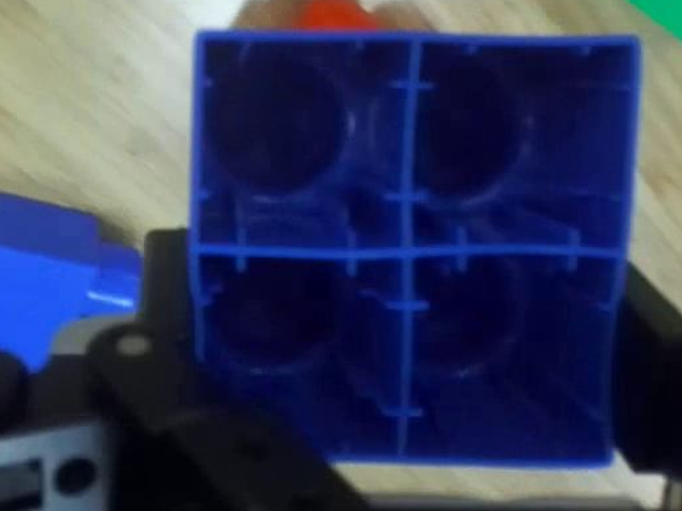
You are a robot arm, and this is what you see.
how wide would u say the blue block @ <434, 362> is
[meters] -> 0.061 meters
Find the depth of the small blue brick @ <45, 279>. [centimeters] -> 32.3 centimeters
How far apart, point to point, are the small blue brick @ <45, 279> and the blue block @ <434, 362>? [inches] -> 7.4 inches
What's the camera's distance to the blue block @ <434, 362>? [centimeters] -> 15.8 centimeters
